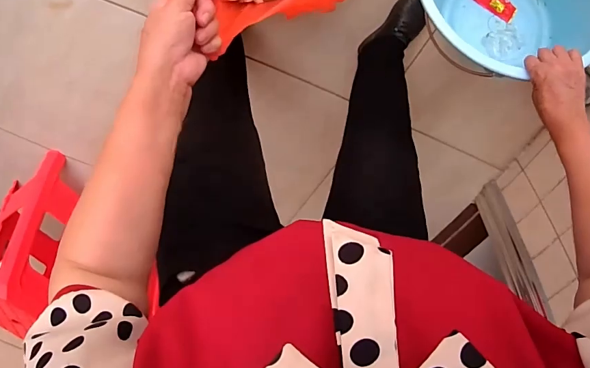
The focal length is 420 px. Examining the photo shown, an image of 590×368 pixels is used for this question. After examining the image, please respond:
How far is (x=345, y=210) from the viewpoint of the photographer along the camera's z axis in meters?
0.704

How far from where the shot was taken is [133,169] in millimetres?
344

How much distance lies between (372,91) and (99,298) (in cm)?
75.4

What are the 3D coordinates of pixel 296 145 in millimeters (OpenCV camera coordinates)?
(3, -110, 1190)

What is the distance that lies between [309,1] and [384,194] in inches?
13.59

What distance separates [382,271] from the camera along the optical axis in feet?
0.812

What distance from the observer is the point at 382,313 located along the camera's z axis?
23.0 cm

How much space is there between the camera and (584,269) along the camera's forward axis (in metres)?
0.384

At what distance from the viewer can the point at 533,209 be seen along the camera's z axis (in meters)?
1.316

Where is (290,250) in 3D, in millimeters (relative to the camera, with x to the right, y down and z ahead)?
(-3, 54, 337)

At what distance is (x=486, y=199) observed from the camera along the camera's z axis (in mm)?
1514

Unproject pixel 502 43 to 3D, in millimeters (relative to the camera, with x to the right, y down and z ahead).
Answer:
(420, -268, 739)

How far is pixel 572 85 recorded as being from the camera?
43.5cm

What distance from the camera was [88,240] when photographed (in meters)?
0.328

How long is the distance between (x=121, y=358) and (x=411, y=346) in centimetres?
16.6
